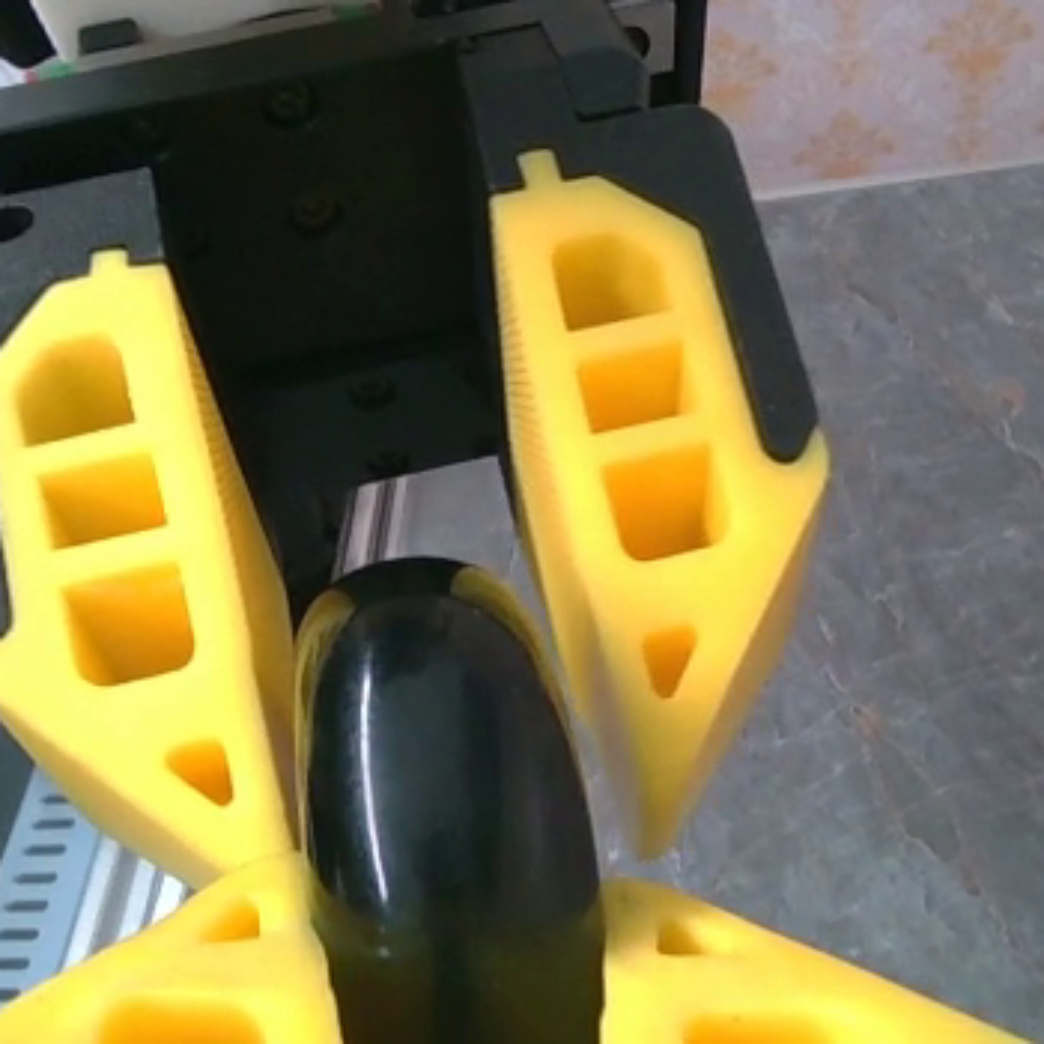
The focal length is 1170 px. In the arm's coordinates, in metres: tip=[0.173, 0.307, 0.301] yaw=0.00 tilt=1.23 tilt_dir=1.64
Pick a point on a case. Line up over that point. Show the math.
Case: pixel (442, 756)
Where the gripper would land: (490, 941)
Gap right in the picture ≈ 0.002 m
Gap up in the picture ≈ 0.001 m
Picture right, in the arm's axes = (cos(yaw), sin(yaw)) = (cos(0.00), sin(0.00)) = (1.000, 0.000)
Picture up, in the arm's axes = (-sin(yaw), cos(yaw)) = (0.000, 1.000)
Move = gap right × picture right + gap up × picture up = 0.002 × (1.000, 0.000) + 0.001 × (0.000, 1.000) = (0.002, 0.001) m
Target = tip + move = (0.173, 0.307) + (0.002, 0.001) = (0.175, 0.308) m
Distance to move = √(0.002² + 0.001²) = 0.002 m
Lined up before the move (within 0.02 m)? 0.002 < 0.02, so yes
